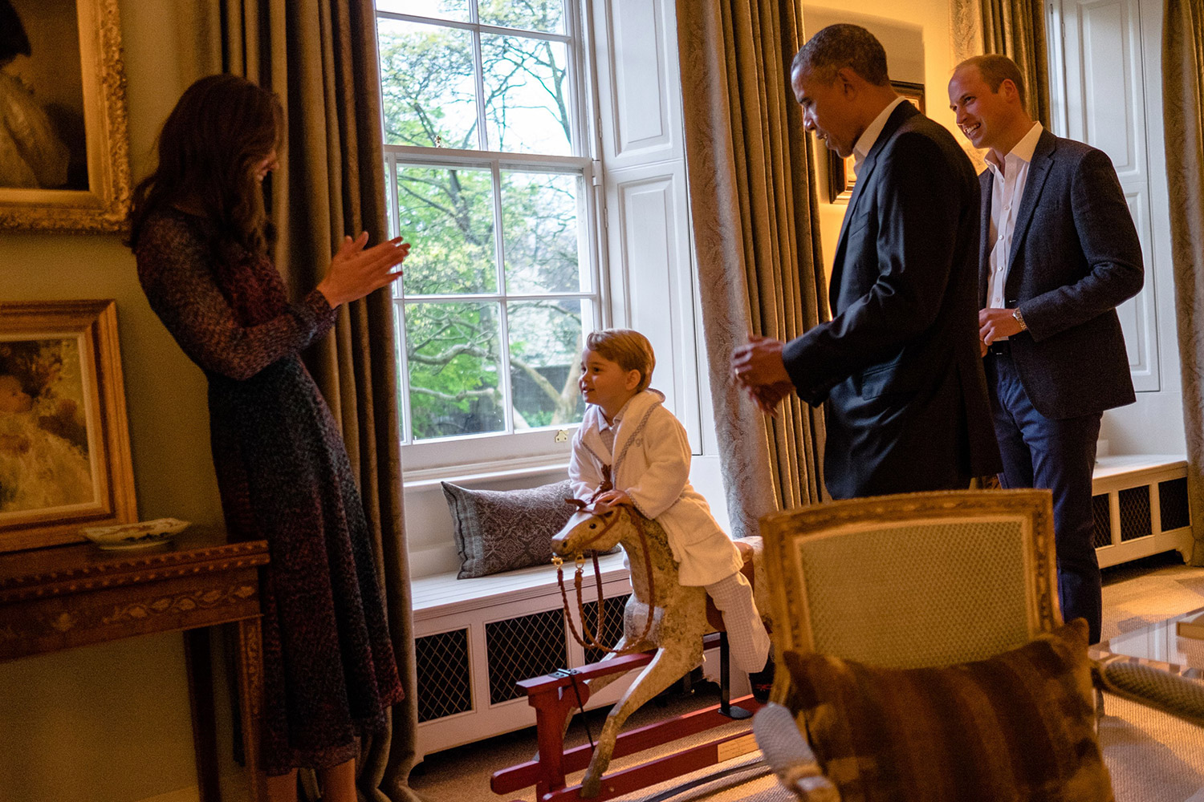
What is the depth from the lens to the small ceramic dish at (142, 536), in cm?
200.8
